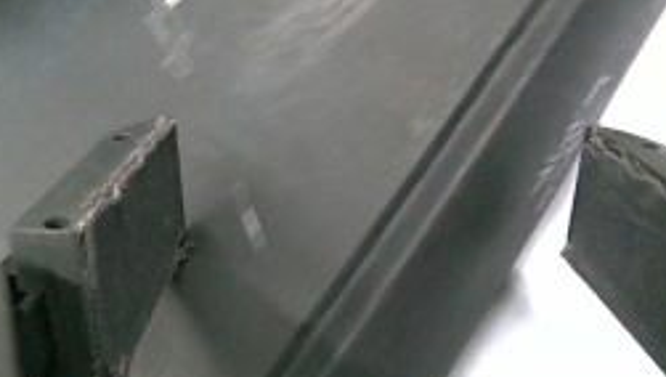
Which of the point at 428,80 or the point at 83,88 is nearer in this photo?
the point at 428,80

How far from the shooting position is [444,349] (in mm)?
114

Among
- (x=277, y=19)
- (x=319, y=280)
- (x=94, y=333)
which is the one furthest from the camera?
(x=277, y=19)

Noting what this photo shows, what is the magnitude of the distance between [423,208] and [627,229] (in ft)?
0.106

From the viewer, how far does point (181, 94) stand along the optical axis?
0.403 feet

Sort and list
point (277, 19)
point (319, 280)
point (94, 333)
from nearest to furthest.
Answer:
point (94, 333) < point (319, 280) < point (277, 19)

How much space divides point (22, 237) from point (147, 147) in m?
0.022

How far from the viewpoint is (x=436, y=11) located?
113 mm

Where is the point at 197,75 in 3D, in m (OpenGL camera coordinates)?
(-0.029, 0.024, -0.123)

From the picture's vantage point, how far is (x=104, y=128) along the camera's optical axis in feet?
0.412

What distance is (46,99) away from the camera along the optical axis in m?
0.132

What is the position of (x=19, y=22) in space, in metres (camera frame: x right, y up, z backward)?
(-0.079, 0.042, -0.141)

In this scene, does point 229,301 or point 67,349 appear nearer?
point 67,349

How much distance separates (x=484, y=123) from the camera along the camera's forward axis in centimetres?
10.4

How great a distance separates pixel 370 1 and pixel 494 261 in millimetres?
59

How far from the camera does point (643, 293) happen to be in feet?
0.266

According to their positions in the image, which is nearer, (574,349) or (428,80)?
(428,80)

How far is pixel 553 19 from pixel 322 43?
0.045 m

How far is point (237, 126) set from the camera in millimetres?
117

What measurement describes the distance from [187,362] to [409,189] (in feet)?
0.162

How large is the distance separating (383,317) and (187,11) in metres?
0.080

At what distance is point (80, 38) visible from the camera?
0.135 m

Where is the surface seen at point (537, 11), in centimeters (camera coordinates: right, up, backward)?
(3.9, 3.4, -10.8)
